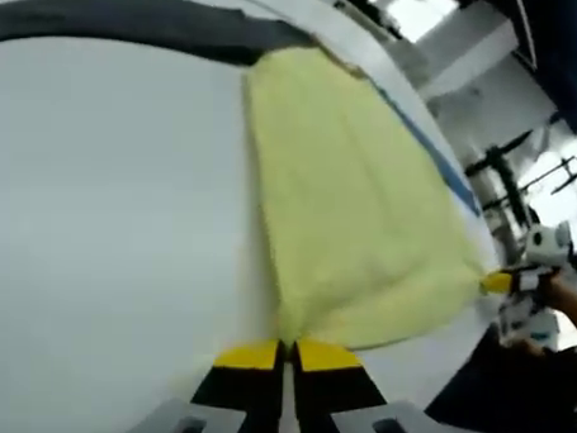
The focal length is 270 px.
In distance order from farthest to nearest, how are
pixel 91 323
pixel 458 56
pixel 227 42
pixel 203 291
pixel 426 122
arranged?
pixel 458 56 → pixel 426 122 → pixel 227 42 → pixel 203 291 → pixel 91 323

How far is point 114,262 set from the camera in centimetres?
9.0

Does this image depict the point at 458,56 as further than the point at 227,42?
Yes

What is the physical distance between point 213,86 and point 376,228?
0.165 meters

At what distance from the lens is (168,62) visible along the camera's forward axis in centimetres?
16.0

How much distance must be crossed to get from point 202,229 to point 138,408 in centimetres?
8.5

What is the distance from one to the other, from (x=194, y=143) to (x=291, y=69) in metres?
0.172

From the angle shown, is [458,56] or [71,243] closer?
[71,243]

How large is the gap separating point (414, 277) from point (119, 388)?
0.751 feet

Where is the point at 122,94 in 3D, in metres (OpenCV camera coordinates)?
(-0.097, -0.073, 0.125)

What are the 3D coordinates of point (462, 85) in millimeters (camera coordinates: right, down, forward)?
(2751, -2109, 3247)

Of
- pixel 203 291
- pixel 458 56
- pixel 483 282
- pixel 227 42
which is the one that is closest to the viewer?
pixel 203 291

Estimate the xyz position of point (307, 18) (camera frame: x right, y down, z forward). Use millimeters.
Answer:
(42, -422, 458)

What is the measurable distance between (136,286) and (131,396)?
0.147 ft

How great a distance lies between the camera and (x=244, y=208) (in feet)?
0.470

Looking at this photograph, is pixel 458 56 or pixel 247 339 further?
pixel 458 56

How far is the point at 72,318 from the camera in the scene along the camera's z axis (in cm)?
7.0

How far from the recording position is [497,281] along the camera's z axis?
292 mm

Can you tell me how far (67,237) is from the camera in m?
0.081

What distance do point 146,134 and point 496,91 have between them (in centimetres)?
508.2

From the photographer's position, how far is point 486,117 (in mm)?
3320

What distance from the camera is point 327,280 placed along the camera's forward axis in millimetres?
145

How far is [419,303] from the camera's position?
202 millimetres
